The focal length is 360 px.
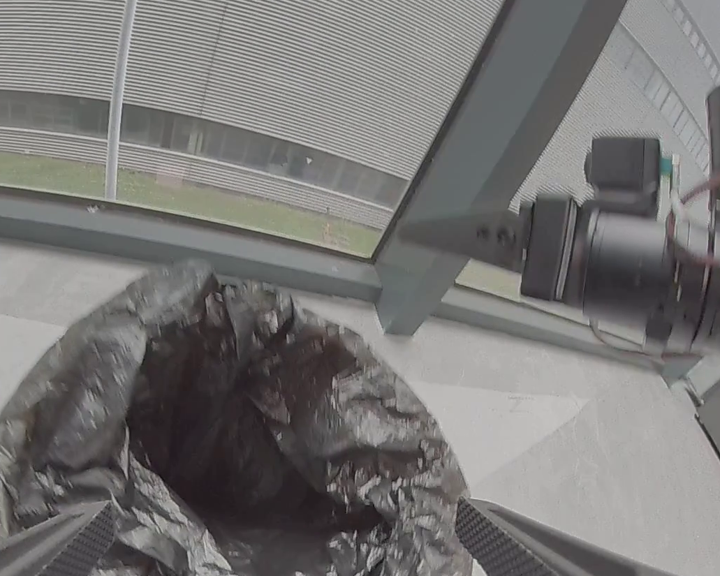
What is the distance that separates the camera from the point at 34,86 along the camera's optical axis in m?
0.381

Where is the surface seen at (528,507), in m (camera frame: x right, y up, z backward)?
(0.286, -0.340, -0.512)

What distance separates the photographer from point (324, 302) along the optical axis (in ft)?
2.141

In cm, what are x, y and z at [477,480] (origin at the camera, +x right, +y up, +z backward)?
(18.9, -28.6, -51.0)

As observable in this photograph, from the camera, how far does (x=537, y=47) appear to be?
0.445 m

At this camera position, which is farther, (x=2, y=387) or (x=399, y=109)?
(x=399, y=109)

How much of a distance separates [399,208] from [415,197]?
0.045 m

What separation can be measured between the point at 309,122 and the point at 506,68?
310 millimetres

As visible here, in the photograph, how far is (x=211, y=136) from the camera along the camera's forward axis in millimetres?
528

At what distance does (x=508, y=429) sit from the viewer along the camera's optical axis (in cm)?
63.3

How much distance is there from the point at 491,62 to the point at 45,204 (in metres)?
0.749

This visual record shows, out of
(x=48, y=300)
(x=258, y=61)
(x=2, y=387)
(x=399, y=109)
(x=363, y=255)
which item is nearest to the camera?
(x=2, y=387)

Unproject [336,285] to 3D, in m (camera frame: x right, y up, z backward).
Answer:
(-0.041, 0.004, -0.662)

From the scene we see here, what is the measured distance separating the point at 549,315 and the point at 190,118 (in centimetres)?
100.1

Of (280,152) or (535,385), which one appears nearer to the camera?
(280,152)

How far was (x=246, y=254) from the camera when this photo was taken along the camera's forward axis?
0.583 metres

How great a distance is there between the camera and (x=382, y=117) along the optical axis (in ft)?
1.926

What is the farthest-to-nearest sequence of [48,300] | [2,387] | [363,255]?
[363,255] → [48,300] → [2,387]

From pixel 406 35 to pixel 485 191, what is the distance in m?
0.270

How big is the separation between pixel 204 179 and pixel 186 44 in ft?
0.716

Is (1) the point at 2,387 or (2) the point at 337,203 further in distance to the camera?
(2) the point at 337,203

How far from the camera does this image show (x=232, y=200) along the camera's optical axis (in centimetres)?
60.2

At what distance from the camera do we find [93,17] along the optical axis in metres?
0.364
